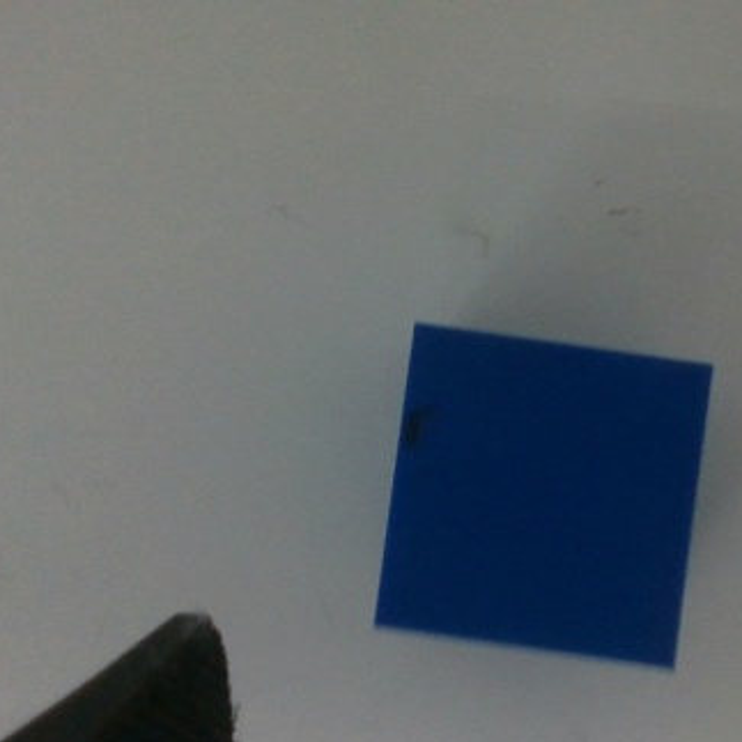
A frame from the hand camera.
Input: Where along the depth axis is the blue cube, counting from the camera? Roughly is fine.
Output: About 17 cm.
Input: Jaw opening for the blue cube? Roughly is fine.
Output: About 5 cm.
